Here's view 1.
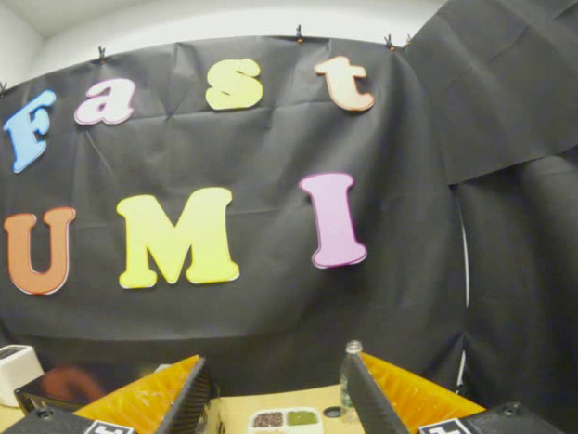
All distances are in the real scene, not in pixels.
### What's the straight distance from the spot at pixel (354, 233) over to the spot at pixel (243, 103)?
25.1 inches

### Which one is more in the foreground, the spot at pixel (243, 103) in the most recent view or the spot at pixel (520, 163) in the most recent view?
The spot at pixel (520, 163) in the most recent view

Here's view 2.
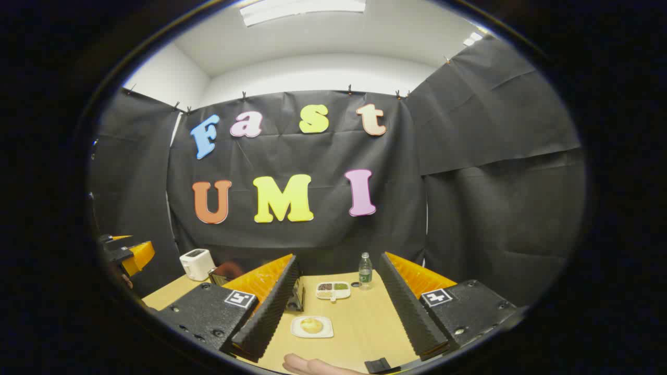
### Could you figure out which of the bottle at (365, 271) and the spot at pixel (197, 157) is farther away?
The spot at pixel (197, 157)

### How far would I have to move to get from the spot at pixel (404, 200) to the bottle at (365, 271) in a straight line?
23.3 inches

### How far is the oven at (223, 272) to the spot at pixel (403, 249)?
41.4 inches

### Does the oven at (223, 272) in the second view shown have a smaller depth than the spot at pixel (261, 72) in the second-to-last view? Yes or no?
Yes

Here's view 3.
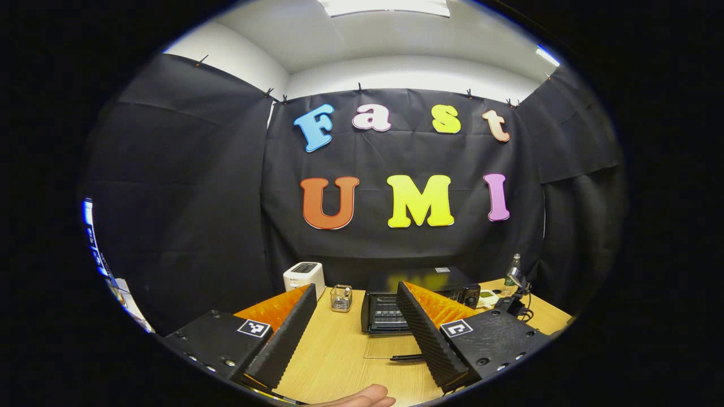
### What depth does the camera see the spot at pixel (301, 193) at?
36.6 inches

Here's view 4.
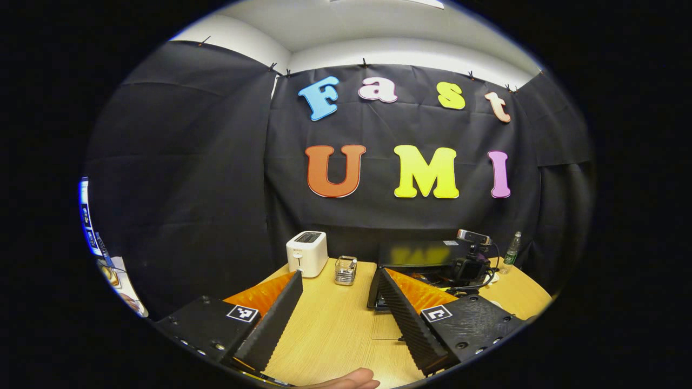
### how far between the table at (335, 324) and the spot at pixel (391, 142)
34.5 inches

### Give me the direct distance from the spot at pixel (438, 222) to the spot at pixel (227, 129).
44.3 inches

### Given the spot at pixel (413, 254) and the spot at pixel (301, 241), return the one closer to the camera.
The spot at pixel (413, 254)

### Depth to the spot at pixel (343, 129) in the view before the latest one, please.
38.1 inches

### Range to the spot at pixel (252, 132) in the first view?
38.0 inches

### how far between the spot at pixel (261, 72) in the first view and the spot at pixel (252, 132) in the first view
12.8 inches

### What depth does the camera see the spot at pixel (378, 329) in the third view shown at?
15.7 inches

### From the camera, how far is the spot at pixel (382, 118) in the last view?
32.1 inches

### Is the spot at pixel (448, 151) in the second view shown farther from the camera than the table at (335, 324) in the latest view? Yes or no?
Yes

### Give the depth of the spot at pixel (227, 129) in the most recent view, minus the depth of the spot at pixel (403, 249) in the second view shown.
-14.5 inches

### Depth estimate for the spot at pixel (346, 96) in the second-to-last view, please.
39.7 inches

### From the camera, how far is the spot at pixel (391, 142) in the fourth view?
31.7 inches

